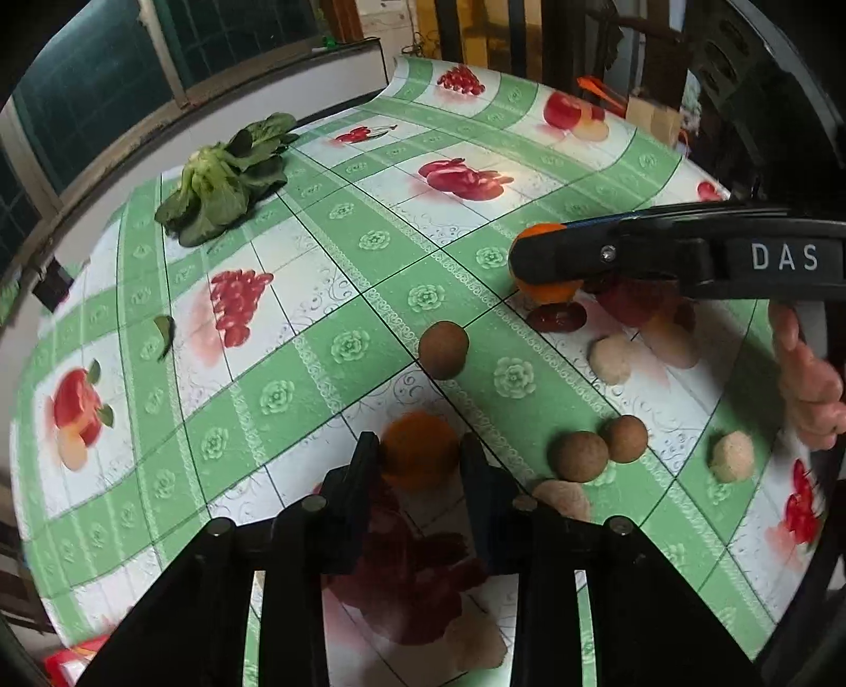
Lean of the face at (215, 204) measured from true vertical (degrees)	50°
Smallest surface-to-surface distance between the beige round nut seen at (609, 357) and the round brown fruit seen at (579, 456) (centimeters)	3.4 centimeters
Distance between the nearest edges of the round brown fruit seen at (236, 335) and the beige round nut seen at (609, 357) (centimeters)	19.4 centimeters
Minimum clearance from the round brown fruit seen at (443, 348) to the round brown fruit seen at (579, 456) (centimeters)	5.2 centimeters
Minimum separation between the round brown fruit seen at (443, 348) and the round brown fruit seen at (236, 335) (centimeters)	11.4 centimeters
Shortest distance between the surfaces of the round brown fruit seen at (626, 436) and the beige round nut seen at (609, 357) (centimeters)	2.3 centimeters
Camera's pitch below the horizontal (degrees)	57°
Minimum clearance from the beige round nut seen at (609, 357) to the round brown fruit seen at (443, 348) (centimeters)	6.0 centimeters
